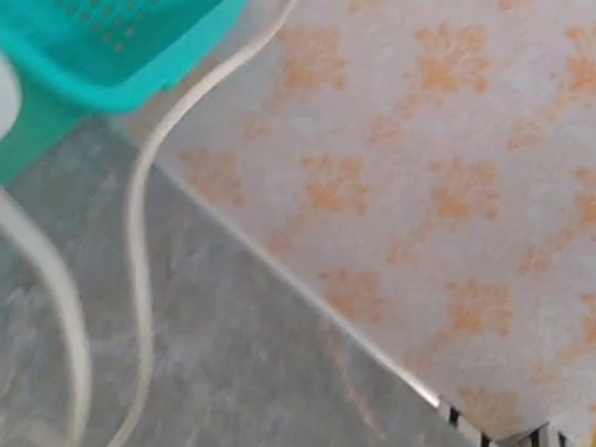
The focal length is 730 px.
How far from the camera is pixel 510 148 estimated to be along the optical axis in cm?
49.5

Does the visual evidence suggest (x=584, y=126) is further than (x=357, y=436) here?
Yes

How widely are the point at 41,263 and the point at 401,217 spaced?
28.1 centimetres

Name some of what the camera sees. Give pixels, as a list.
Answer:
- white cable (137, 254)

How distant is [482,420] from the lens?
1.919 ft

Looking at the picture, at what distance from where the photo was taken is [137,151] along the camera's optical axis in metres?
0.463

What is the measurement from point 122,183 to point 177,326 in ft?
0.339

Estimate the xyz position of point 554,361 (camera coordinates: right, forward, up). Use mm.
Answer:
(187, 551, -101)

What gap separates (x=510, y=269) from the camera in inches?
20.84

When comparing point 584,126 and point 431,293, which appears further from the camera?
point 431,293

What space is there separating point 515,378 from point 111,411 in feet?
1.146

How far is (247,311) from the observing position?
0.428 meters

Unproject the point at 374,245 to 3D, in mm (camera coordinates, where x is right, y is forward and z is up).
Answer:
(56, 546, -16)

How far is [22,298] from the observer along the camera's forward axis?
0.325 metres

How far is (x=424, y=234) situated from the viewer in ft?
1.751

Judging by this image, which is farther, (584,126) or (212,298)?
(584,126)

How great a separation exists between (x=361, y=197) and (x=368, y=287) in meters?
0.074

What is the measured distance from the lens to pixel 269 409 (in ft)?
1.263
